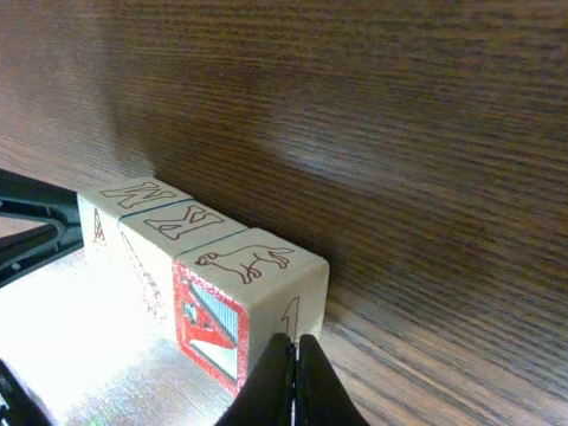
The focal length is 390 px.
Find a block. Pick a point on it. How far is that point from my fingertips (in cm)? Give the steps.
Where the fingertips would meet: pixel (290, 352), depth ≈ 9.5 cm
Block: pixel (251, 279), depth ≈ 9.4 cm
Ahead = object depth − fingertip depth = 9.4 − 9.5 = -0.1 cm
Right of the fingertips ≈ -0.9 cm
Down from the fingertips ≈ -1.8 cm
Straight-line distance = √(ahead² + right² + down²) = √((-0.1)² + (-0.9)² + (-1.8)²) = 2.0 cm
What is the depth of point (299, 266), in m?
0.100
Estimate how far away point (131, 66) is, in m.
0.147
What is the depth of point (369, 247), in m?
0.101
